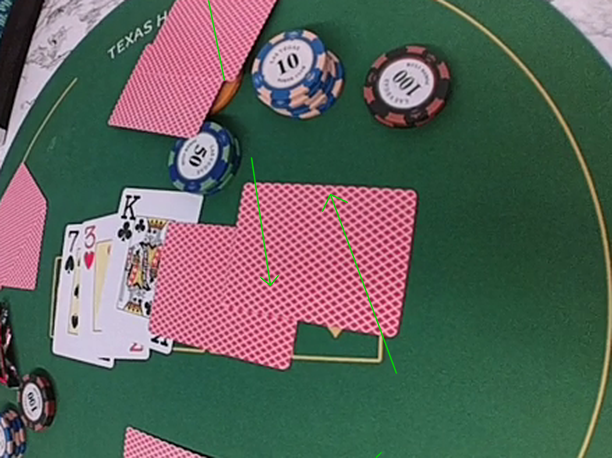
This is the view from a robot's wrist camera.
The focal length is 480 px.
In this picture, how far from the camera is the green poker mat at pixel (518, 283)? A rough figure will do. 7 inches
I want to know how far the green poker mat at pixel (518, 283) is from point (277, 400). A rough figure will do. 5 inches
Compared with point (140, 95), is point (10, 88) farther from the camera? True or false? True
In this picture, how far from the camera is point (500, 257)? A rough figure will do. 7 inches
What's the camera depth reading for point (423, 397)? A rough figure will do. 7 inches
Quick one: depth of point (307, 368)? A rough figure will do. 8 inches
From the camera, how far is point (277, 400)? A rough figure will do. 8 inches
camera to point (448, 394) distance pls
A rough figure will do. 7 inches
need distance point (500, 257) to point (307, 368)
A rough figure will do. 4 inches
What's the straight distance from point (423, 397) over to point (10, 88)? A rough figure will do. 17 inches
